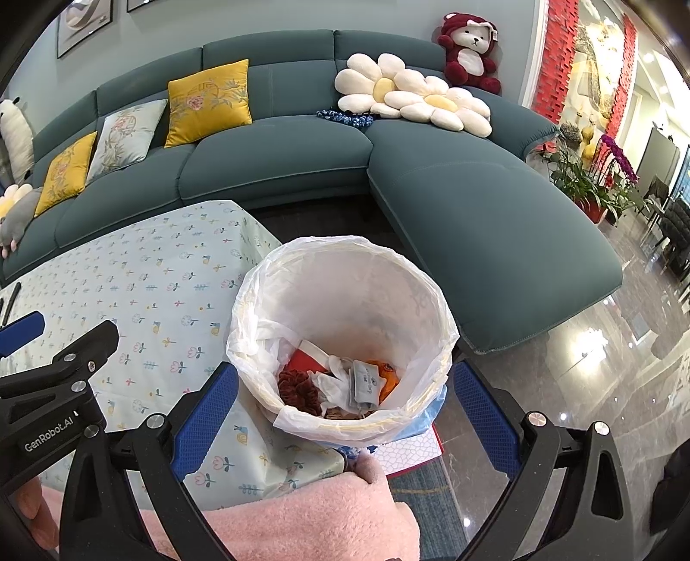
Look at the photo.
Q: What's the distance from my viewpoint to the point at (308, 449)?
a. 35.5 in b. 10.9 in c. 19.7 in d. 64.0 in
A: b
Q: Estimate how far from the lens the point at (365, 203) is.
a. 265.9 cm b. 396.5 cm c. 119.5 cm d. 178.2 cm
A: c
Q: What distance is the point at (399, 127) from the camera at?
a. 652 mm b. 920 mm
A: b
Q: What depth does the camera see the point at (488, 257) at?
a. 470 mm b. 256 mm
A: a
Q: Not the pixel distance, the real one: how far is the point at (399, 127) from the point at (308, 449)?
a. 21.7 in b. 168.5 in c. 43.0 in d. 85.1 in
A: c
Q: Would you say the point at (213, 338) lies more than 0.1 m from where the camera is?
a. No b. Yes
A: b
